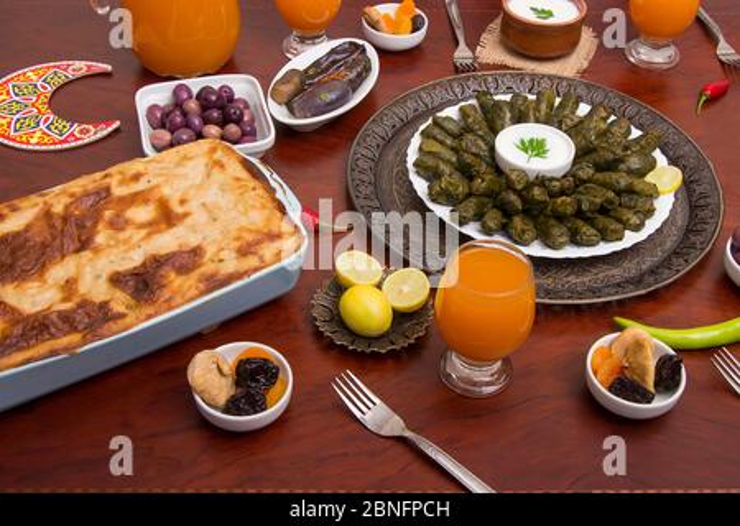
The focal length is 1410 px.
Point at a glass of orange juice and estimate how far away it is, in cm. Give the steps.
Pixel: (484, 314)
Edge pixels: (471, 395), (495, 240)
Apparent size = √((495 − 471)² + (395 − 240)²) = 157 px
Physical size ≈ 12.7 cm
Depth = focal length × physical size / apparent size = 1410 × 12.7 / 157 = 114.1 cm
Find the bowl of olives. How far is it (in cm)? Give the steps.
Pixel: (206, 114)
Edge pixels: (137, 112), (270, 117)
Apparent size = √((270 − 137)² + (117 − 112)²) = 133 px
Physical size ≈ 13.2 cm
Depth = focal length × physical size / apparent size = 1410 × 13.2 / 133 = 139.9 cm
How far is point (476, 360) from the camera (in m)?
1.162
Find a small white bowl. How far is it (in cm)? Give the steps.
Pixel: (214, 81)
Edge pixels: (137, 101), (268, 114)
Apparent size = √((268 − 137)² + (114 − 101)²) = 132 px
Physical size ≈ 13.3 cm
Depth = focal length × physical size / apparent size = 1410 × 13.3 / 132 = 142.1 cm
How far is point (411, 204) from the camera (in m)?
1.347
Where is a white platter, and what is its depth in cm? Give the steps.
Pixel: (538, 247)
Edge pixels: (410, 175), (653, 230)
Apparent size = √((653 − 410)² + (230 − 175)²) = 249 px
Physical size ≈ 23.0 cm
Depth = focal length × physical size / apparent size = 1410 × 23.0 / 249 = 130.2 cm
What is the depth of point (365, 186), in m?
1.354
